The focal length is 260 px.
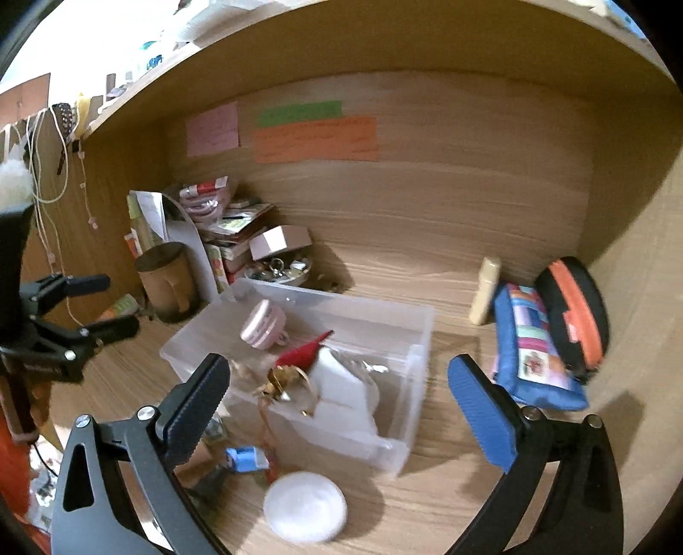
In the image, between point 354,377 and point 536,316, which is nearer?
point 354,377

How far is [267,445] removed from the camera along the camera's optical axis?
213mm

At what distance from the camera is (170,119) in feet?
1.305

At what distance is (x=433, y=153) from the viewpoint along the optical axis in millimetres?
297

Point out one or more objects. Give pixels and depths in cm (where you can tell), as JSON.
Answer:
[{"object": "blue pouch", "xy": [535, 354], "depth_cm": 20.9}, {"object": "black-and-orange case", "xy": [573, 312]}, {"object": "cream tube", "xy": [484, 290], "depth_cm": 31.4}, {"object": "white round puff", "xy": [305, 506], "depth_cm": 14.7}, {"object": "pink round case", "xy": [262, 323], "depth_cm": 29.6}, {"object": "clear plastic bin", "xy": [410, 337]}]

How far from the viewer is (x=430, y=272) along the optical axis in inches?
15.19

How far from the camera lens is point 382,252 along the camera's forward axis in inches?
15.74

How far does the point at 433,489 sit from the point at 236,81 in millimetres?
497

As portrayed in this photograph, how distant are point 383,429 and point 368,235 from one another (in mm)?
273

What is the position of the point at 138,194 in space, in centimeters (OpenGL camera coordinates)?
(-33.2, 15.2, -33.1)

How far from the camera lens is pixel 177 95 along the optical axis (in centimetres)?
23.1

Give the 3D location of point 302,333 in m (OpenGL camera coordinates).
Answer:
(-0.048, -0.066, -0.355)

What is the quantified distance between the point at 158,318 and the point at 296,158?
36.2 cm

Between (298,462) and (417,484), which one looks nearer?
(417,484)

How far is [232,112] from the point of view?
35.9 centimetres

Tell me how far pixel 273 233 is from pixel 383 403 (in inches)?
10.69

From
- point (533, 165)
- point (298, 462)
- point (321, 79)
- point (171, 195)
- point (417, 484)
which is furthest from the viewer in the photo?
point (171, 195)

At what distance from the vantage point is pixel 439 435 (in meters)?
0.218
